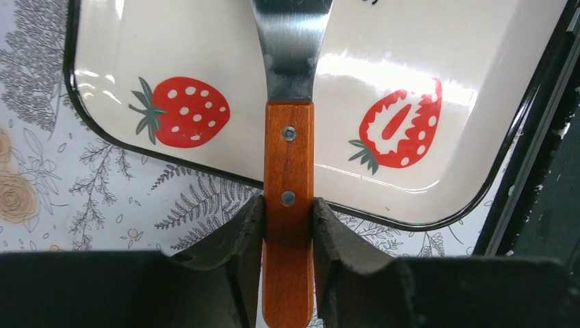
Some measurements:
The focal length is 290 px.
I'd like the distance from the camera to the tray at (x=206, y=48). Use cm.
18.0 centimetres
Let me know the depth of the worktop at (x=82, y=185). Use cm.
20.9 centimetres
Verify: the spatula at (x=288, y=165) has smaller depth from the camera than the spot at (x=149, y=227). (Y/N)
Y
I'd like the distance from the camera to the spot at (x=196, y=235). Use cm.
21.4 centimetres
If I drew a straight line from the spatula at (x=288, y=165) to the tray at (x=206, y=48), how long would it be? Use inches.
4.1 inches
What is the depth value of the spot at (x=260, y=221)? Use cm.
11.4 centimetres
